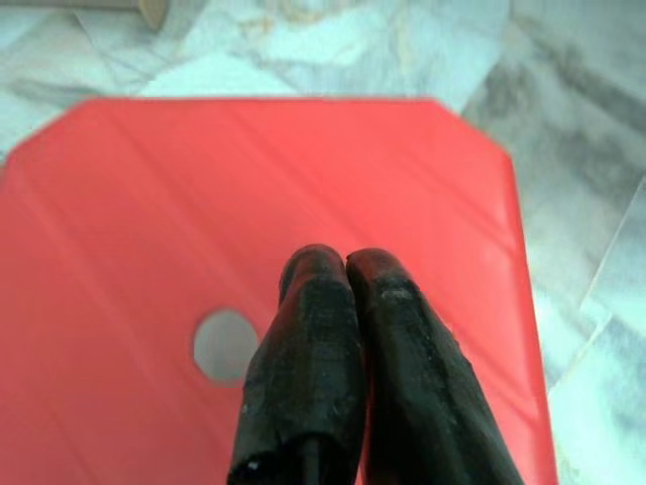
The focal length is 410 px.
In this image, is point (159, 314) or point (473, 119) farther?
point (473, 119)

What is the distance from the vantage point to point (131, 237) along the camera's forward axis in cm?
19.6

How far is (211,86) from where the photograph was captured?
30.09 inches

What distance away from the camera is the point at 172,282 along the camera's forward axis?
18.8 centimetres

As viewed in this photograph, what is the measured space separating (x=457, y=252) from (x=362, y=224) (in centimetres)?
4.6

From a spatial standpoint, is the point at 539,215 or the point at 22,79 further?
the point at 22,79

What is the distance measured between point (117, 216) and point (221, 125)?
0.072 metres

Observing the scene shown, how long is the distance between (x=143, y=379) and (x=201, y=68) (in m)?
0.741

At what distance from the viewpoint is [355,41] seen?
0.781 meters

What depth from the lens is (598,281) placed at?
607 millimetres

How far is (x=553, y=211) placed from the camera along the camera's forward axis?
64.6 cm

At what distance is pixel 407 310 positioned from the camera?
65 mm

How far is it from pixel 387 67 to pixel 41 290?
71.3 centimetres

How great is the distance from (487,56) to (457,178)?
2.235ft

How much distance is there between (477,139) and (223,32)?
29.54 inches

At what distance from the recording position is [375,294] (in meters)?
0.070

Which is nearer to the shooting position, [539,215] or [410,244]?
[410,244]

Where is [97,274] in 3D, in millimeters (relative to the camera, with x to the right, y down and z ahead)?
(-106, 16, 189)

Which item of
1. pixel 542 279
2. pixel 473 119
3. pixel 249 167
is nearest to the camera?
pixel 249 167

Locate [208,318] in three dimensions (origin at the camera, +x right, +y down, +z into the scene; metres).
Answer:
(-0.051, 0.035, 0.182)

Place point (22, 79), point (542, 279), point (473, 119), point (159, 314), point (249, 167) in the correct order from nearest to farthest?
1. point (159, 314)
2. point (249, 167)
3. point (542, 279)
4. point (473, 119)
5. point (22, 79)

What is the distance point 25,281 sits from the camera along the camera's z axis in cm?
18.8

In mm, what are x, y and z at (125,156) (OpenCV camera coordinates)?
(-105, -44, 214)
